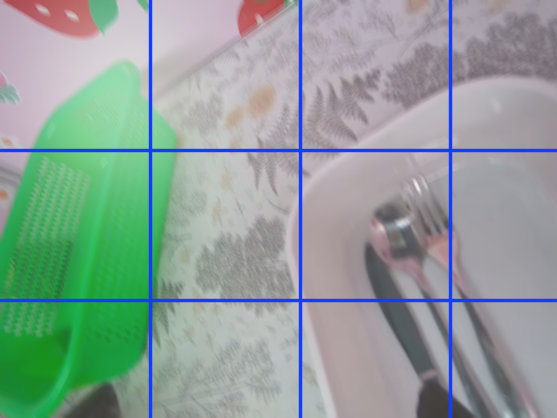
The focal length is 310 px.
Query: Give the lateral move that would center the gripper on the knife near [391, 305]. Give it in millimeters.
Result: 89 millimetres to the right
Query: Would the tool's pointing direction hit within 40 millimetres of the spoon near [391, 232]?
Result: No
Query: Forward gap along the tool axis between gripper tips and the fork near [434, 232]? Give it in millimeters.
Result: 129 millimetres
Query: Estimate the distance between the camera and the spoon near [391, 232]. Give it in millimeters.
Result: 213 millimetres
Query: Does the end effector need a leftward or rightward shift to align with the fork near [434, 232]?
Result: Right
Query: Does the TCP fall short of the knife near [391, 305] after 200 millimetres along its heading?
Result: No
